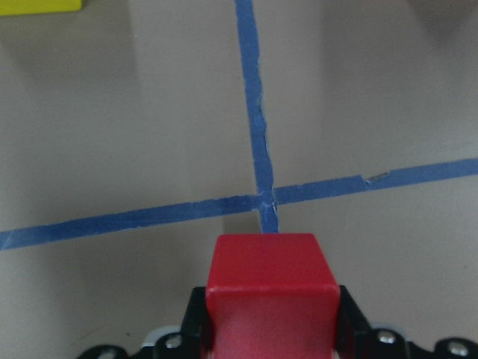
Q1. In the gripper's own coordinates, how far up or down is the red block seen at [272, 295] from its approach axis?
A1. Up: 1.5 cm.

Q2. Along the viewing direction, how far away is the red block seen at [272, 295]?
[a] 13.6 cm
[b] 19.0 cm
[c] 6.9 cm
[d] 9.7 cm
A2. a

